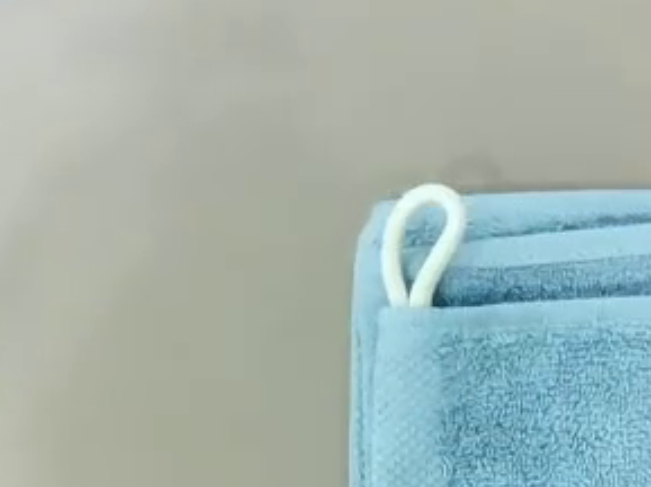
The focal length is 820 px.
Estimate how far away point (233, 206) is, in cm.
25.0
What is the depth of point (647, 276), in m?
0.193
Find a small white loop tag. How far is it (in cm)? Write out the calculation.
Location: (442, 197)
Edge pixels: (390, 302), (445, 186)
Span in pixels = sqrt((445 - 390)**2 + (302 - 186)**2) = 128 px
Real span ~ 3.3 cm
Distance = focal length * real span / span in pixels = 820 * 3.3 / 128 = 21.1 cm
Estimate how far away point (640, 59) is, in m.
0.199
